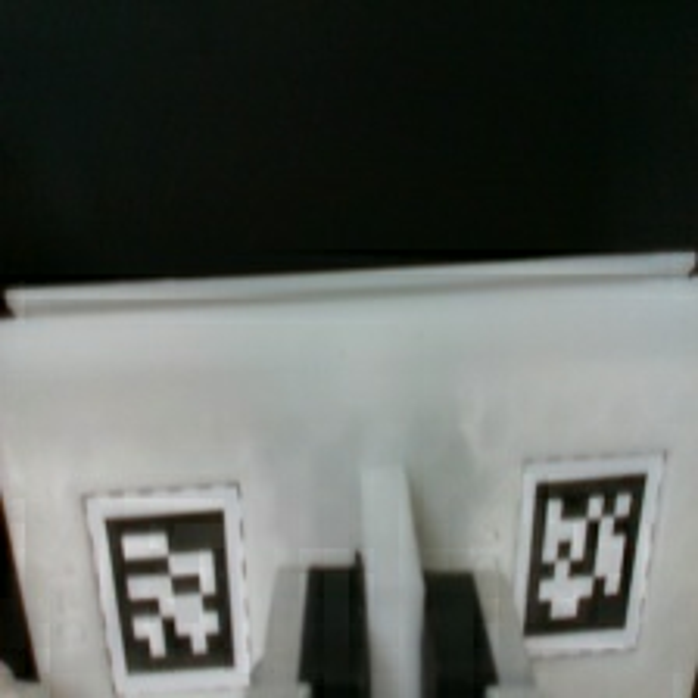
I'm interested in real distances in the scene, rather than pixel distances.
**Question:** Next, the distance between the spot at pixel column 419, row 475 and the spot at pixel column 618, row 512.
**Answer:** About 49 mm.

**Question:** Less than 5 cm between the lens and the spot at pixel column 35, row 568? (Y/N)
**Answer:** N.

